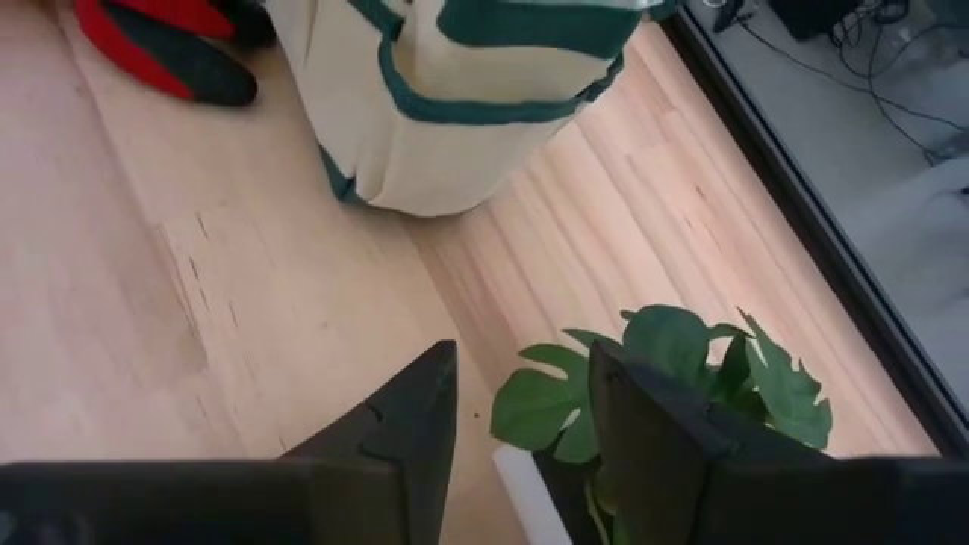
<question>how far sideways is the potted plant at [768, 388] from the tool tip
A) 7.9 centimetres left
B) 7.9 centimetres right</question>
<answer>B)</answer>
<question>Does the glove at [143, 31] lie on the left-hand or right-hand side of the gripper?
A) left
B) right</question>
<answer>A)</answer>
<question>How far is the gardening bag at [445, 82] from the end of the gripper fingers?
A) 26.9 centimetres
B) 10.7 centimetres
C) 17.0 centimetres</question>
<answer>B)</answer>
<question>Going by the picture from the wrist, should the gripper shift up or shift down to point at the potted plant at [768, 388]?
A) up
B) down</question>
<answer>B)</answer>
<question>Looking at the wrist feed, should the fingers be moved up or down to point at the glove at [143, 31]?
A) up
B) down</question>
<answer>A)</answer>
